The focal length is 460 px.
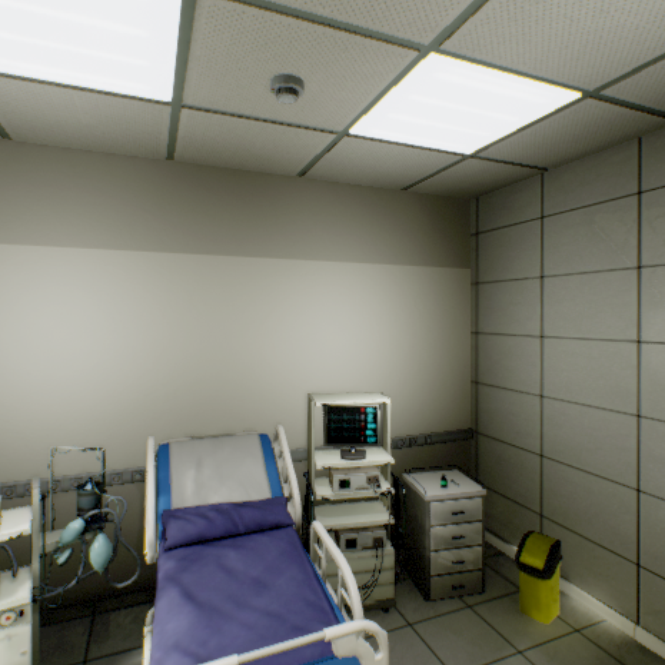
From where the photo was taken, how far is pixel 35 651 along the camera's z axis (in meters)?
2.66

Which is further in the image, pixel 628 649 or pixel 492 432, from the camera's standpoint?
pixel 492 432

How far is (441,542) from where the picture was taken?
344cm

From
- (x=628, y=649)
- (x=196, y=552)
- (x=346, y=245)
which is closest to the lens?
(x=196, y=552)

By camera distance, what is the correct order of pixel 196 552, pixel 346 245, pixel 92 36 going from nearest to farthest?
pixel 92 36 < pixel 196 552 < pixel 346 245

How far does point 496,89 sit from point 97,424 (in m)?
3.34

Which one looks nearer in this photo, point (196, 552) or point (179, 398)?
point (196, 552)

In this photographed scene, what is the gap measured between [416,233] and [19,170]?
313 cm

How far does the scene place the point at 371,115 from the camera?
103 inches

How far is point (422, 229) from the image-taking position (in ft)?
14.1

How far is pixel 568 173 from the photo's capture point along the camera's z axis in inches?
134

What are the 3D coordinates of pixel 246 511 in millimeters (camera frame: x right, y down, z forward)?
(-502, 1054, 2768)

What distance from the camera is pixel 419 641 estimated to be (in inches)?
119

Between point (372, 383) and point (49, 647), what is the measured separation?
2881 millimetres

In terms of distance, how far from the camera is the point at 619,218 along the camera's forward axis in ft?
9.91

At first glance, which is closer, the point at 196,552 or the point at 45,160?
the point at 196,552

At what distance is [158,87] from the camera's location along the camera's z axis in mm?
2358

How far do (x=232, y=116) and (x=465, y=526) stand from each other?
3.27m

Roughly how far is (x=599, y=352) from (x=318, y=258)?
2.30 m

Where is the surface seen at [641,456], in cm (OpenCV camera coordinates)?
(202, 81, 293)

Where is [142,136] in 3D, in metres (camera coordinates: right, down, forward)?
(-1.24, -1.28, 3.00)

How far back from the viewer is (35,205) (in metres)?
3.19

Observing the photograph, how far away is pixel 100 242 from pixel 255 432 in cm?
177
